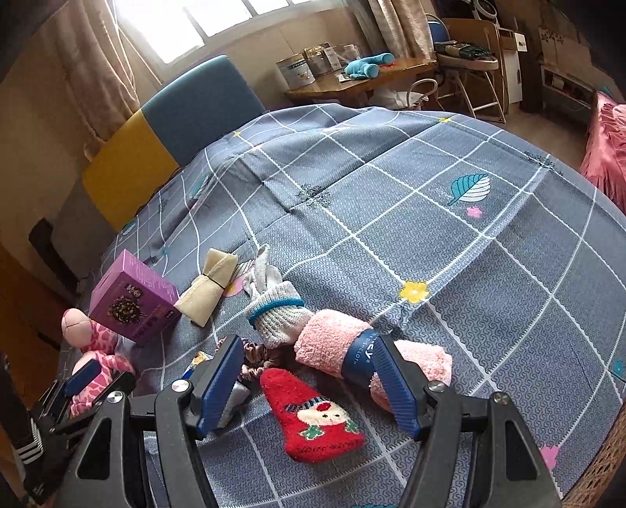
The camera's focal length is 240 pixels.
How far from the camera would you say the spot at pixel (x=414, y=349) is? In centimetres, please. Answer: 14.8
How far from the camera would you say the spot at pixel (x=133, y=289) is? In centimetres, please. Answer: 25.7
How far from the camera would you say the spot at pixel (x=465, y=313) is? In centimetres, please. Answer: 17.1
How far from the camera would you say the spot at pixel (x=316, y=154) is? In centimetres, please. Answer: 38.0
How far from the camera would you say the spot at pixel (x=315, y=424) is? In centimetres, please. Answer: 14.3
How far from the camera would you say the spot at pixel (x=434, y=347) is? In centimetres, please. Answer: 14.3
